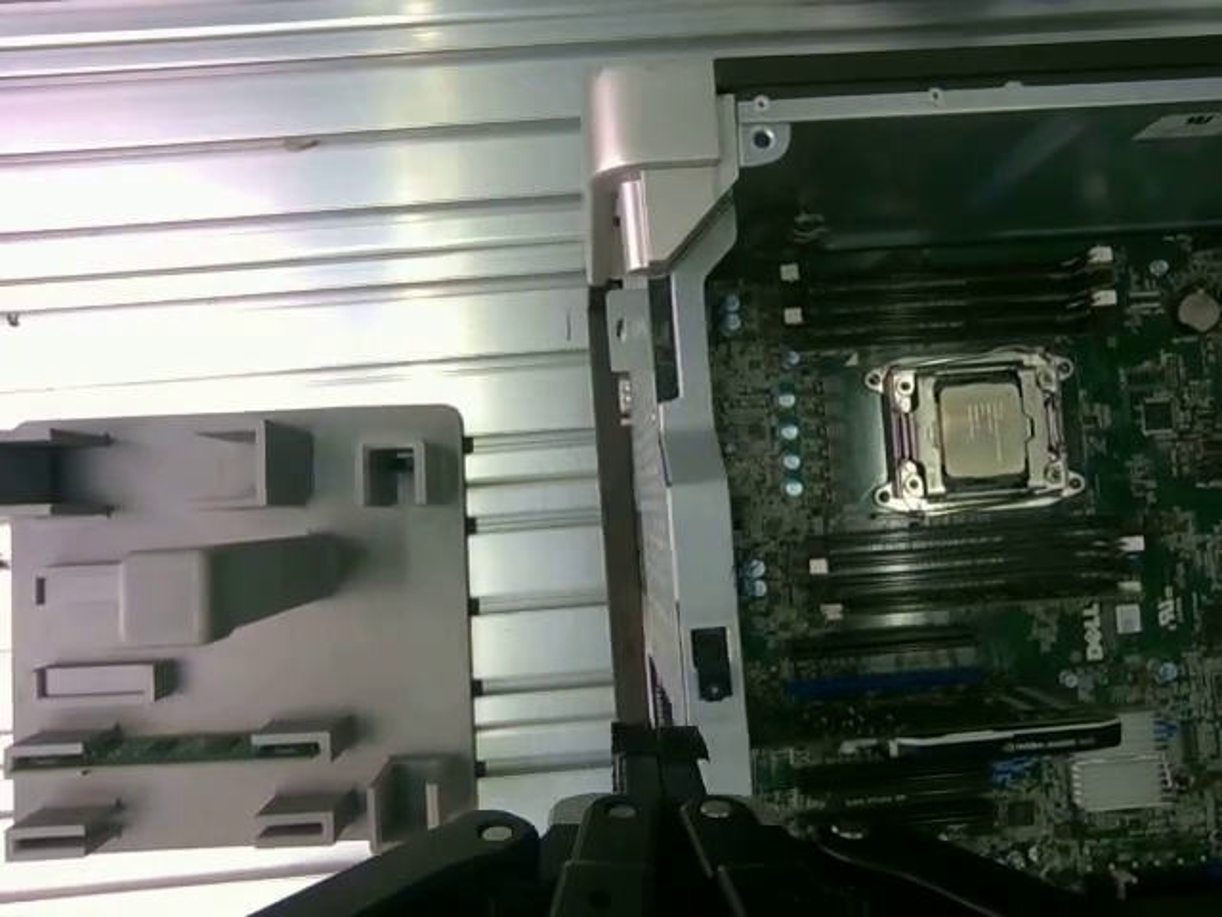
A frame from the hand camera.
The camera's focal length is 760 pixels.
Measured in 3D, the distance from the green lacquered board @ x=821, y=383 to the ram @ x=174, y=747 is 0.35 m.
The processor measures 0.04 m across.
Seen from the camera, the green lacquered board lies at a depth of 0.36 m.
